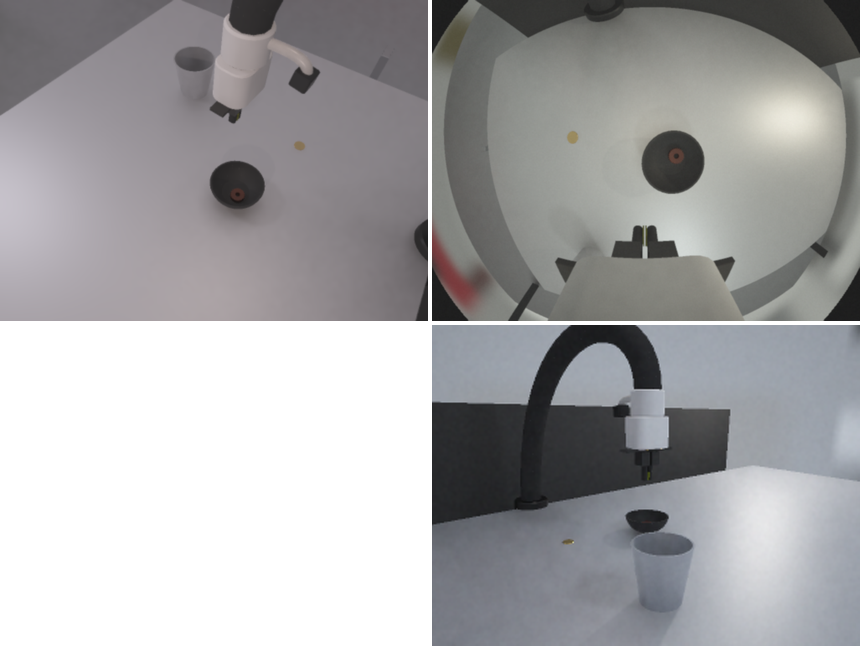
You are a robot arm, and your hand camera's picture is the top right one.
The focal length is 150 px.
To bring the jaws onto the gear vertically in the wrist view, the gripper should travel 58 mm up.
For the tool tip to get to the bowl, move it 44 mm right, 32 mm up and 128 mm forward.
The gripper's vertical error to the coin, expressed in its own frame, is 94 mm up.
Centering the tool tip on the coin calls for a sideways translation of 131 mm left.
